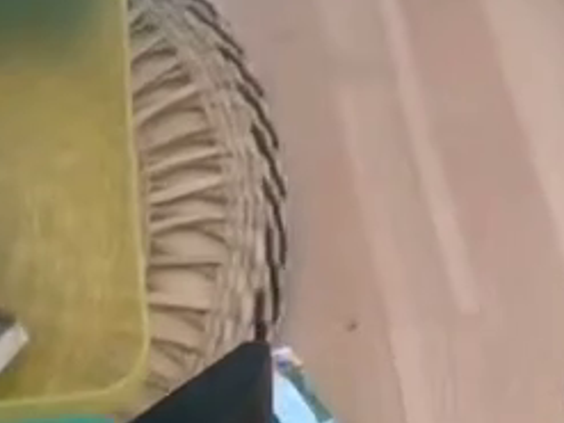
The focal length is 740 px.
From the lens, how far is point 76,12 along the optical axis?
13.34 inches

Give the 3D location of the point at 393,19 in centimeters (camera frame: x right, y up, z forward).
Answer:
(6.1, 10.2, 40.1)

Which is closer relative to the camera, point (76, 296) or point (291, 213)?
point (76, 296)

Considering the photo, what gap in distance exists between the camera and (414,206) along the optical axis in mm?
351

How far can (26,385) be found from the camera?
29.7cm

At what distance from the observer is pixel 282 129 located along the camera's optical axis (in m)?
0.364

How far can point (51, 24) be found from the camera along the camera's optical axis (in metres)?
0.344

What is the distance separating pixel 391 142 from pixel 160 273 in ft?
0.422

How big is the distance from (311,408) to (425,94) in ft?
0.583

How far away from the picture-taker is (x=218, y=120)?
359 mm

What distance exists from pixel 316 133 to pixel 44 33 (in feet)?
0.428

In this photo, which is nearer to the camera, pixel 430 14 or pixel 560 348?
pixel 560 348

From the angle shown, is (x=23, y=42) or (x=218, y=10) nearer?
(x=23, y=42)

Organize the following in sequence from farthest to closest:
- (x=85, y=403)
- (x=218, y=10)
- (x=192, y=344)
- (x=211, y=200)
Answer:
(x=218, y=10) > (x=211, y=200) > (x=192, y=344) > (x=85, y=403)

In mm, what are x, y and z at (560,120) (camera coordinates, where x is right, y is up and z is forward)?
(146, 48, 380)

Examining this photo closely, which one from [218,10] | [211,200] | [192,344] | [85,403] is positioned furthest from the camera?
[218,10]

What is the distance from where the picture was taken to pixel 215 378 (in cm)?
9.3

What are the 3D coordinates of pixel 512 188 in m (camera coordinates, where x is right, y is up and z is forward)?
(0.115, 0.011, 0.360)

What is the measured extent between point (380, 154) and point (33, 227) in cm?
16.2

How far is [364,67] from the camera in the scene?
0.386 meters

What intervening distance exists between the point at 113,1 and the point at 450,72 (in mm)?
172

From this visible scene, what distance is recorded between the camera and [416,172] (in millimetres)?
360

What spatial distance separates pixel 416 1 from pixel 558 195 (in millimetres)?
133
